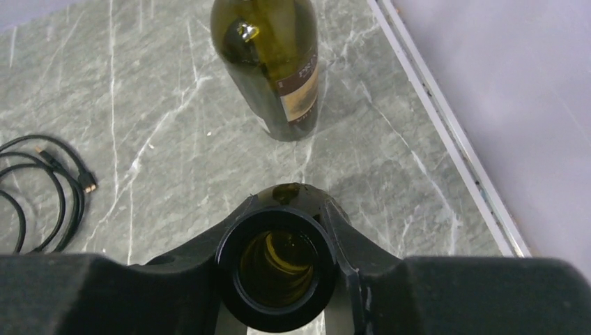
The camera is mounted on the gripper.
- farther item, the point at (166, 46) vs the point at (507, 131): point at (166, 46)
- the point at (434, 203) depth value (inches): 14.0
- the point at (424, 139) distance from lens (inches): 14.6
